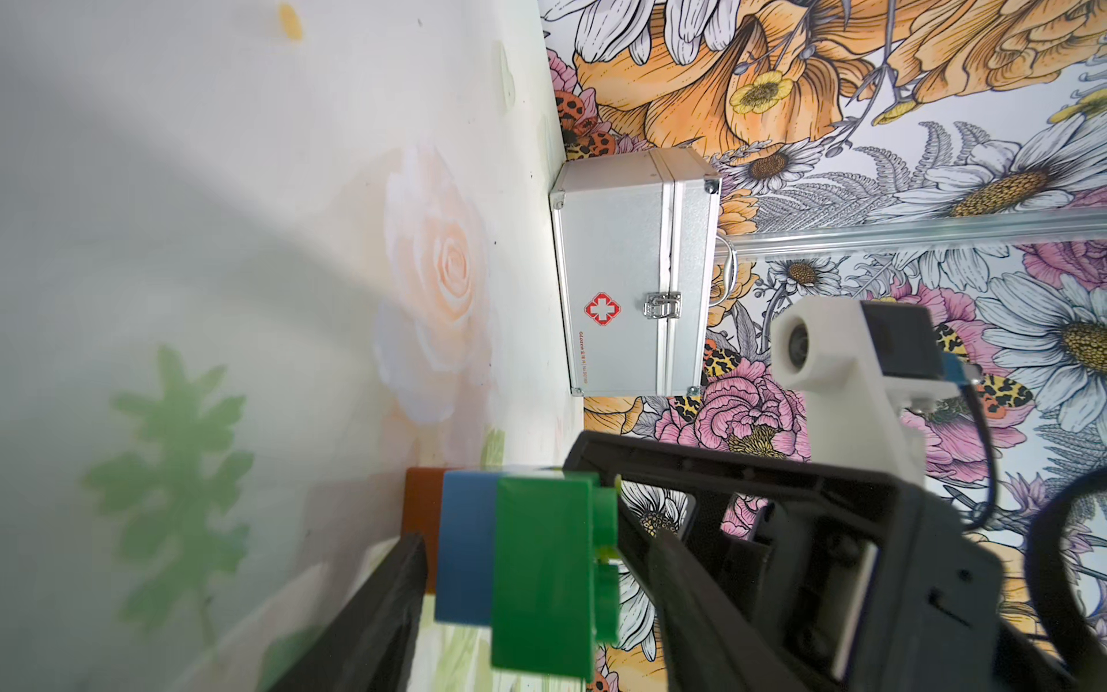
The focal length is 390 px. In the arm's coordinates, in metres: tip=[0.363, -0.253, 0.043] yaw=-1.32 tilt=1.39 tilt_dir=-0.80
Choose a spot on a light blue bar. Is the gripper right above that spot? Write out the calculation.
Light blue bar: pixel (467, 549)
Spot straight below the gripper: (542, 554)
Offset right in the picture ≈ -0.015 m
Offset up in the picture ≈ 0.007 m
Picture right, in the arm's axes = (cos(yaw), sin(yaw)) = (cos(-1.32), sin(-1.32)) = (0.248, -0.969)
Picture up, in the arm's axes = (-sin(yaw), cos(yaw)) = (0.969, 0.248)
Move = offset right * picture right + offset up * picture up = -0.015 * (0.248, -0.969) + 0.007 * (0.969, 0.248) = (0.003, 0.016) m
New position = tip + move = (0.363, -0.253) + (0.003, 0.016) = (0.366, -0.237) m
Distance to move = sqrt(0.003^2 + 0.016^2) = 0.016 m
Lined up (within 0.02 m)? 0.016 < 0.02, so yes
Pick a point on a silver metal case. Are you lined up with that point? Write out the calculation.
Silver metal case: pixel (629, 275)
Spot straight below the gripper: (542, 554)
Offset right in the picture ≈ 0.329 m
Offset up in the picture ≈ 0.124 m
Picture right, in the arm's axes = (cos(yaw), sin(yaw)) = (cos(-1.32), sin(-1.32)) = (0.248, -0.969)
Picture up, in the arm's axes = (-sin(yaw), cos(yaw)) = (0.969, 0.248)
Move = offset right * picture right + offset up * picture up = 0.329 * (0.248, -0.969) + 0.124 * (0.969, 0.248) = (0.202, -0.288) m
New position = tip + move = (0.363, -0.253) + (0.202, -0.288) = (0.565, -0.541) m
Distance to move = sqrt(0.202^2 + (-0.288)^2) = 0.352 m
Lined up (within 0.02 m)? 0.352 >= 0.02, so no
